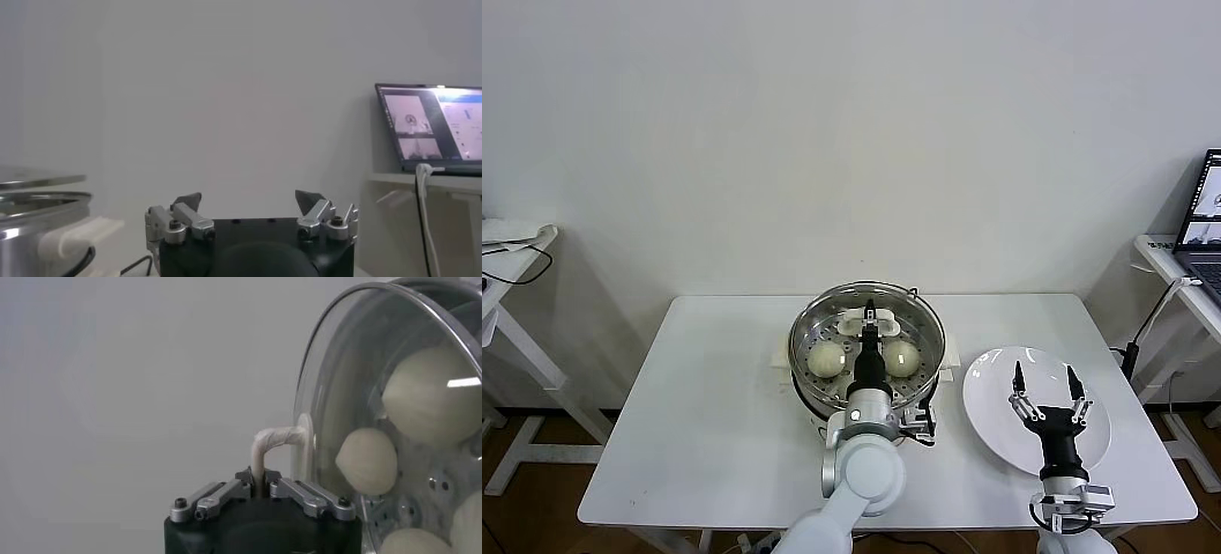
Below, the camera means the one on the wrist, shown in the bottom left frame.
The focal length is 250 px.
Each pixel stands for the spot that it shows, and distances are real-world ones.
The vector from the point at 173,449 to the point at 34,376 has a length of 303mm.
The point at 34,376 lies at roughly 478mm from the camera.
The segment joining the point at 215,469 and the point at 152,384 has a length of 209mm.
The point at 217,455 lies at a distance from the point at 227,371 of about 167mm.
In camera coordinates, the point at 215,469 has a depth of 502mm.
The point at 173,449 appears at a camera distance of 495mm.
